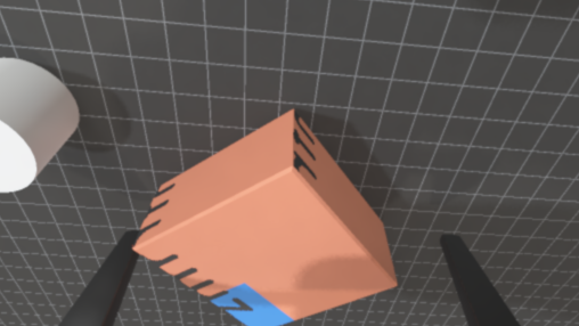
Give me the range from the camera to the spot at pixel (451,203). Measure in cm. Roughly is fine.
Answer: 14 centimetres
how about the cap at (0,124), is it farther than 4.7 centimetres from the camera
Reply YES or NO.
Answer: YES
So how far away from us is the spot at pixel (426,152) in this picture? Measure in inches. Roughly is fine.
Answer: 5 inches
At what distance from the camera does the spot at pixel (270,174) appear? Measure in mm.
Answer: 93 millimetres
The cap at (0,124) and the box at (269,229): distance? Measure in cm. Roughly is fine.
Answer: 7 centimetres
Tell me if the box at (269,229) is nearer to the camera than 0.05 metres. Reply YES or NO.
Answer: NO
